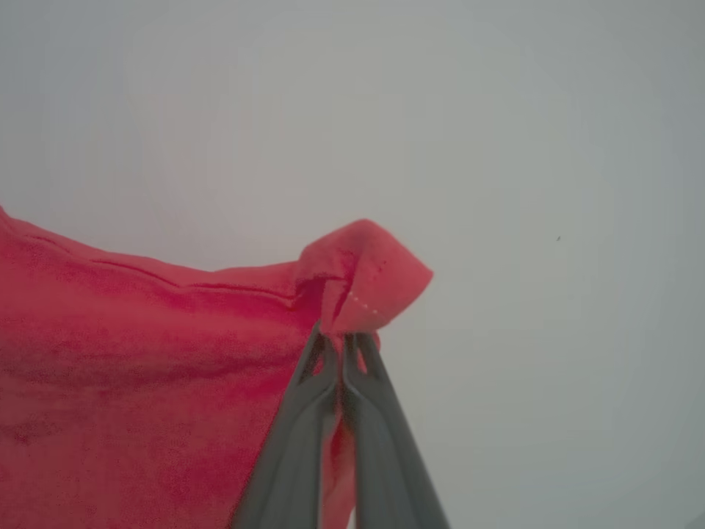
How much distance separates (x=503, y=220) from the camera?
306 mm

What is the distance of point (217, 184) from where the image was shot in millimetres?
284

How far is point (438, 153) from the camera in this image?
29.5cm

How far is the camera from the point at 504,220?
1.004 ft

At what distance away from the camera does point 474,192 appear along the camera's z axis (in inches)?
11.88
